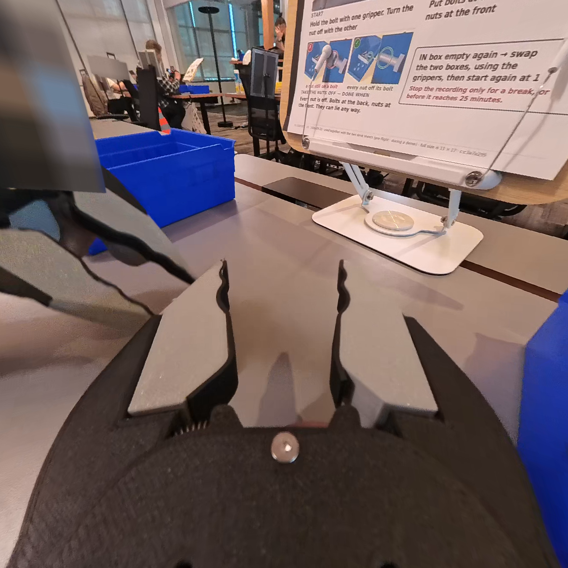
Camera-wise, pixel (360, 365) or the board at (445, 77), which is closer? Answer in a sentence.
The nearer one is pixel (360, 365).

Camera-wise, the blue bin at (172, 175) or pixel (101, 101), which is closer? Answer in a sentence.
The nearer one is the blue bin at (172, 175).

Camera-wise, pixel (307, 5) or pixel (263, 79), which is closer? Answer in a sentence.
The nearer one is pixel (307, 5).

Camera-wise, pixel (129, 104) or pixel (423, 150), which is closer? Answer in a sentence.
The nearer one is pixel (423, 150).

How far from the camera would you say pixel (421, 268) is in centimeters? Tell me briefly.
Estimated at 29.9cm.

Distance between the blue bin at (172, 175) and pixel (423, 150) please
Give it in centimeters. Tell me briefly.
Straight line: 33.1cm.

